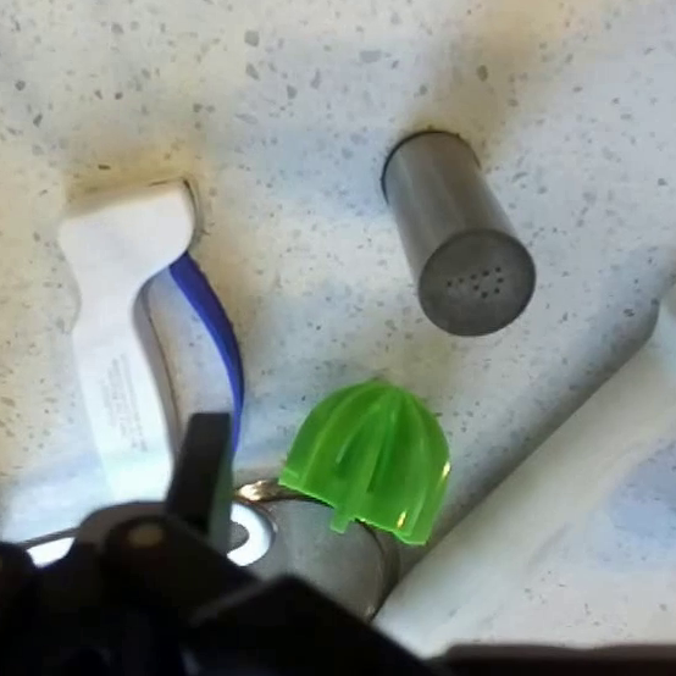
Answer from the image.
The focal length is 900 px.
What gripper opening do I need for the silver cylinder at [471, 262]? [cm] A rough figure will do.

3 cm.

